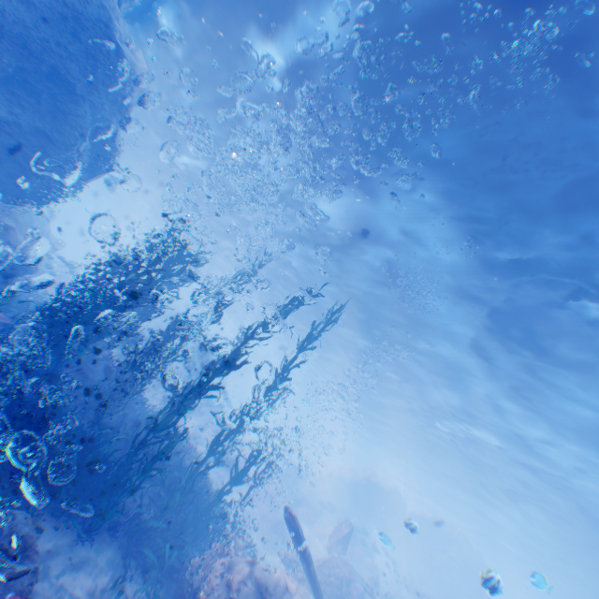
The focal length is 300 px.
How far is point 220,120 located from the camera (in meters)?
14.9

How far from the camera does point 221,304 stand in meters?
11.1

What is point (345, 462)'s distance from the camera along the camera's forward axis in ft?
112

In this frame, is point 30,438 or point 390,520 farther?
point 390,520

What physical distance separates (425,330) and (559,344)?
18.2 feet

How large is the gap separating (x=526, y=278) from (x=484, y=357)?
215 inches

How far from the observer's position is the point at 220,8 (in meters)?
10.6

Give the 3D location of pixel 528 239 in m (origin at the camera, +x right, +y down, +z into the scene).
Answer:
(6.95, -1.83, 9.10)

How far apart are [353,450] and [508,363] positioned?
4873 centimetres

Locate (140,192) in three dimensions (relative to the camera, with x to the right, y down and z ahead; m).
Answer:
(-16.93, -11.43, 31.95)

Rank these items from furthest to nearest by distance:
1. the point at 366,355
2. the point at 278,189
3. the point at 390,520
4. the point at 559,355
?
the point at 390,520 > the point at 366,355 > the point at 278,189 > the point at 559,355

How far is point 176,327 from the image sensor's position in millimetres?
13922

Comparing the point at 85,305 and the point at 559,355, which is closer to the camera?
the point at 85,305

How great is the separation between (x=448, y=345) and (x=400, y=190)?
862cm

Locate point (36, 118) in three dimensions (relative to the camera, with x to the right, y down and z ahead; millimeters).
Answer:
(-8471, -5844, 9664)

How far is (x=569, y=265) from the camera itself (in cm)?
884

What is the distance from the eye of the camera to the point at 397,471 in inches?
1684

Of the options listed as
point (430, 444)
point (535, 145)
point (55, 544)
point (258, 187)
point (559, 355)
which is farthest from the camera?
point (430, 444)

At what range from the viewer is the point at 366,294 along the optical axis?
16953mm

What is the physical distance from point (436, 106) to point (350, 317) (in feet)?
44.5

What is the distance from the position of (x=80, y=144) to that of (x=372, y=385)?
2461 cm

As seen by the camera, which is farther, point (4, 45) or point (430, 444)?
point (430, 444)

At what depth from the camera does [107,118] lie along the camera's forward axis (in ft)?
35.0
